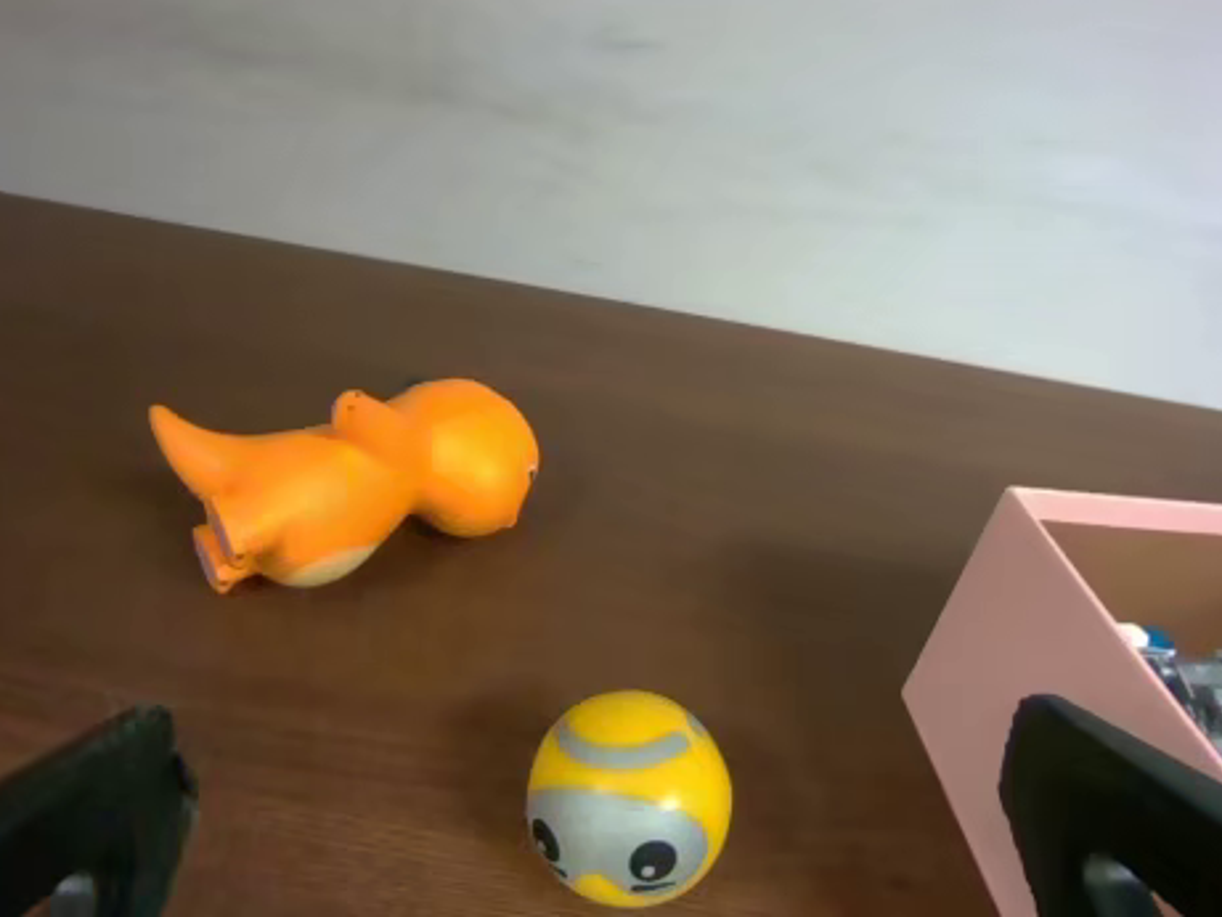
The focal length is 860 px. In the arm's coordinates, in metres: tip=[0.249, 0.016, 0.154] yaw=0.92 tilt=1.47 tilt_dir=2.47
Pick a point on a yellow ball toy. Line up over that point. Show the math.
Yellow ball toy: pixel (629, 796)
Going straight down, the gripper lands: below the picture
Error right in the picture ≈ 0.027 m
Error up in the picture ≈ 0.078 m
Picture right, in the arm's axes = (cos(yaw), sin(yaw)) = (cos(0.92), sin(0.92)) = (0.606, 0.796)
Picture up, in the arm's axes = (-sin(yaw), cos(yaw)) = (-0.796, 0.606)
Move = error right × picture right + error up × picture up = 0.027 × (0.606, 0.796) + 0.078 × (-0.796, 0.606) = (-0.046, 0.069) m
New position = tip + move = (0.249, 0.016) + (-0.046, 0.069) = (0.203, 0.085) m
Distance to move = √((-0.046)² + 0.069²) = 0.083 m
Lined up already (within 0.02 m)? 0.083 ≥ 0.02, so no
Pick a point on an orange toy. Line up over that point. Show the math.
Orange toy: pixel (311, 491)
Going straight down, the gripper lands: below the picture
Error right in the picture ≈ -0.086 m
Error up in the picture ≈ 0.187 m
Picture right, in the arm's axes = (cos(yaw), sin(yaw)) = (cos(0.92), sin(0.92)) = (0.606, 0.796)
Picture up, in the arm's axes = (-sin(yaw), cos(yaw)) = (-0.796, 0.606)
Move = error right × picture right + error up × picture up = -0.086 × (0.606, 0.796) + 0.187 × (-0.796, 0.606) = (-0.201, 0.045) m
New position = tip + move = (0.249, 0.016) + (-0.201, 0.045) = (0.048, 0.061) m
Distance to move = √((-0.201)² + 0.045²) = 0.206 m
Lined up already (within 0.02 m)? 0.206 ≥ 0.02, so no
